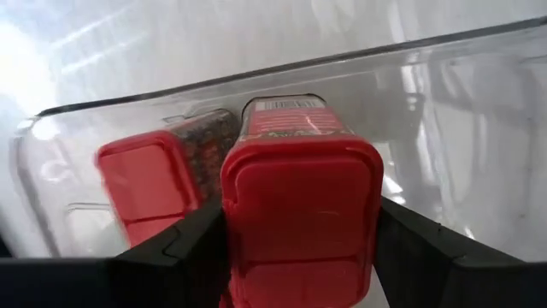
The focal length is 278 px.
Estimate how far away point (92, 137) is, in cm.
23.4
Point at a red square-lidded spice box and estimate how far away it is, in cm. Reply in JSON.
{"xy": [299, 196], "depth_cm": 8.2}
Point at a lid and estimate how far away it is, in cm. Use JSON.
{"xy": [235, 205], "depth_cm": 8.3}
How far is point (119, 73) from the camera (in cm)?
21.1
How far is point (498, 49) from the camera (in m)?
0.155
